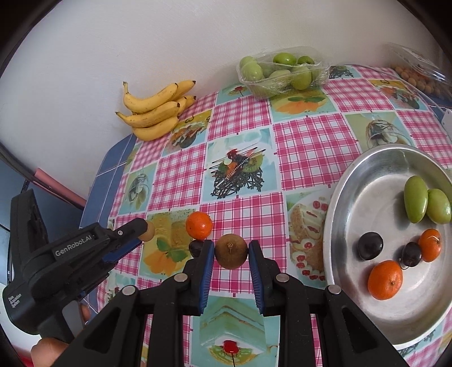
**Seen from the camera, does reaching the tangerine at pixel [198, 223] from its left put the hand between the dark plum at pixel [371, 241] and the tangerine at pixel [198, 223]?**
no

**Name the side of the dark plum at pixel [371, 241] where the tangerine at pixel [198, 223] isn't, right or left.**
right

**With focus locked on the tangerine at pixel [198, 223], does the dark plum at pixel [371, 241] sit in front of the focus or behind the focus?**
in front of the focus

